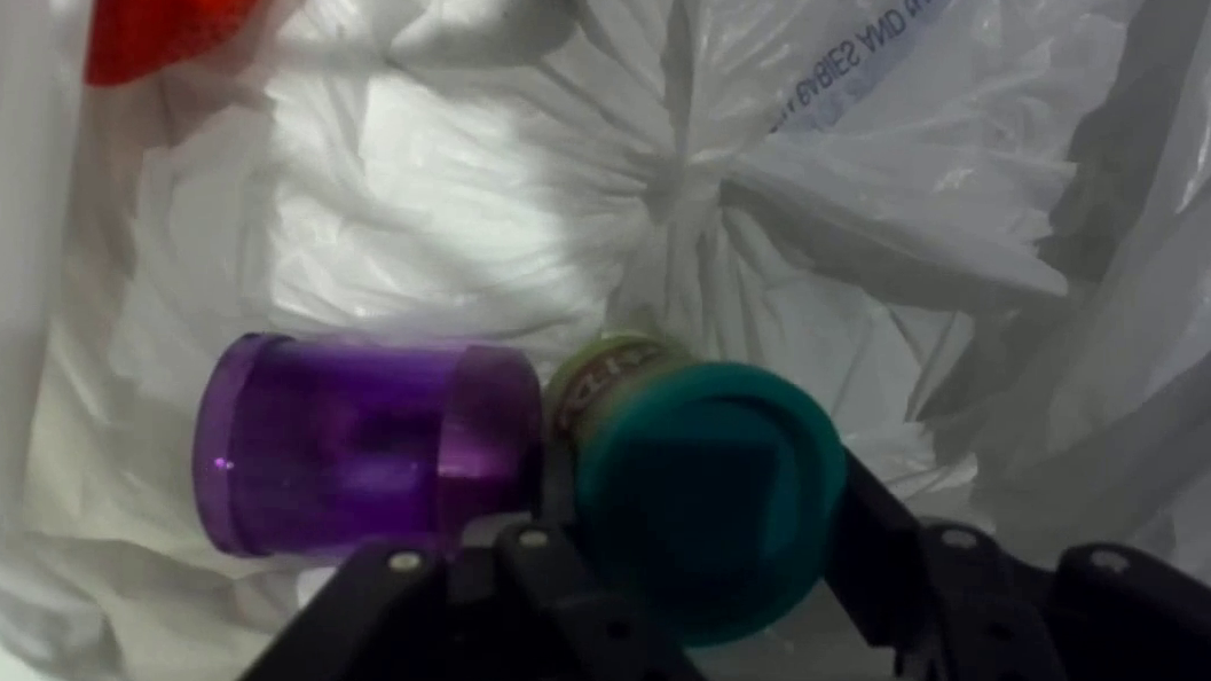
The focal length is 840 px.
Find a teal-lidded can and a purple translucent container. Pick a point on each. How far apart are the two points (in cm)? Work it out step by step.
Teal-lidded can: at (721, 454), depth ≈ 14.3 cm
Purple translucent container: at (367, 451), depth ≈ 14.3 cm
Offset across the image ≈ 6.0 cm
Depth offset = 14.3 − 14.3 = 0.0 cm
Total distance = √(offset across the image² + depth offset²) = √(6.0² + 0.0²) = 6.0 cm
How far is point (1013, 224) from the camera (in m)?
0.183
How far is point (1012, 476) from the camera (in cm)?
18.4
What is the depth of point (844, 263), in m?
0.184
